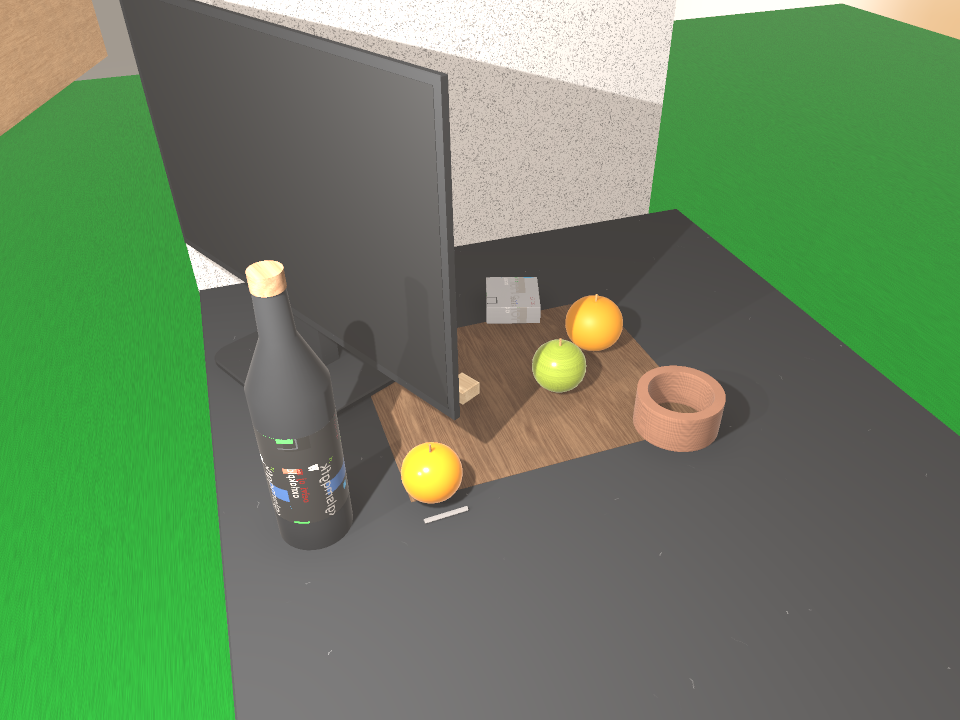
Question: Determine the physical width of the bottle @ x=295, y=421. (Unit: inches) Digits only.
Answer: 2.9

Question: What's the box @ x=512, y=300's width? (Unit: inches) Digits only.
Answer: 3.0

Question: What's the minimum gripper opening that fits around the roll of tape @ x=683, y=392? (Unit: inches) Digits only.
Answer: 3.7

